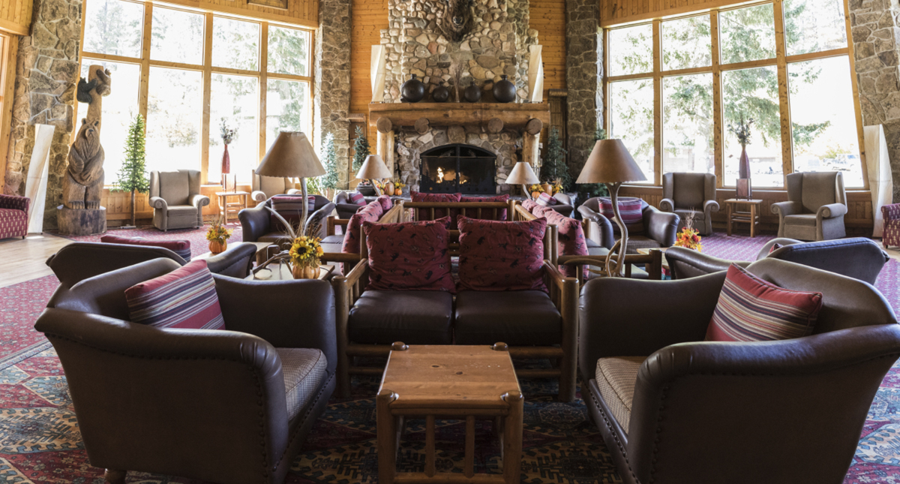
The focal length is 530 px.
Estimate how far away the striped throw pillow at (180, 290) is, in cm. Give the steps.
Endpoints: (125, 294), (217, 294)
True span ≈ 34.3 cm
Apparent span = 217 − 125 = 92 px
Distance = focal length × true span ÷ apparent span = 530 × 34.3 ÷ 92 = 197.6 cm
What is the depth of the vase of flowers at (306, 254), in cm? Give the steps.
Endpoints: (306, 235), (306, 278)
True span ≈ 24.2 cm
Apparent span = 278 − 235 = 43 px
Distance = focal length × true span ÷ apparent span = 530 × 24.2 ÷ 43 = 298.3 cm
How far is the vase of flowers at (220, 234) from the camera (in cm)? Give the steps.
Endpoints: (223, 216), (211, 253)
True span ≈ 31.2 cm
Apparent span = √((223 − 211)² + (253 − 216)²) = 39 px
Distance = focal length × true span ÷ apparent span = 530 × 31.2 ÷ 39 = 424.0 cm
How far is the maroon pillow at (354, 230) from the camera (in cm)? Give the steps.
Endpoints: (375, 200), (344, 252)
True span ≈ 40.1 cm
Apparent span = √((375 − 344)² + (252 − 200)²) = 61 px
Distance = focal length × true span ÷ apparent span = 530 × 40.1 ÷ 61 = 348.4 cm
